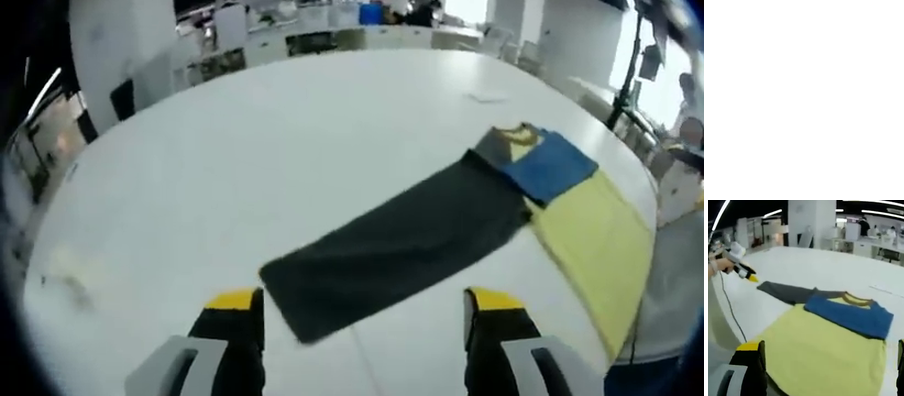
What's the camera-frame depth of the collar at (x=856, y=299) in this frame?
About 44.4 cm from the camera.
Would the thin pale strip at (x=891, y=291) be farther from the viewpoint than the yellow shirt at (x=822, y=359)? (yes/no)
yes
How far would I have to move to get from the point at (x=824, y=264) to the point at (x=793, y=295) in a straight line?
That's roughly 44.6 cm.
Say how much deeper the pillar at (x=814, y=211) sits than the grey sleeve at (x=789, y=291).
Around 173.2 cm deeper.
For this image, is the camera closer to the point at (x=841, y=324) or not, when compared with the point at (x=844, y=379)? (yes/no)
no
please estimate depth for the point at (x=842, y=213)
It's about 500.3 cm away.
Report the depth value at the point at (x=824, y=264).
83.5 cm, roughly.
